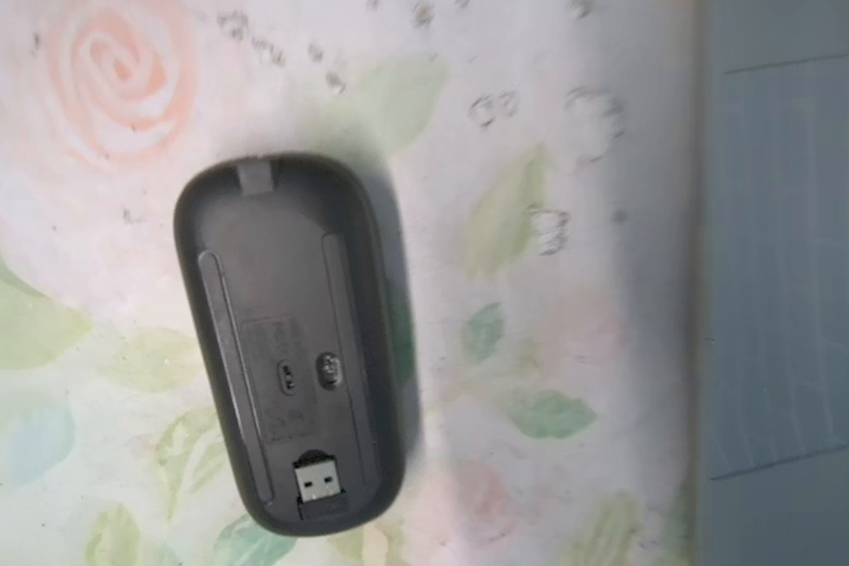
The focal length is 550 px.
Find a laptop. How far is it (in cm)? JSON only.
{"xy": [820, 248], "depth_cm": 19.5}
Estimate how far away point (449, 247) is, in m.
0.18
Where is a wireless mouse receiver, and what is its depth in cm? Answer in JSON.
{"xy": [320, 483], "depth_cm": 16.8}
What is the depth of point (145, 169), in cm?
15.9
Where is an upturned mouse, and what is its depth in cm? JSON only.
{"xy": [299, 280], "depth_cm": 14.8}
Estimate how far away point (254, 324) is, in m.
0.15
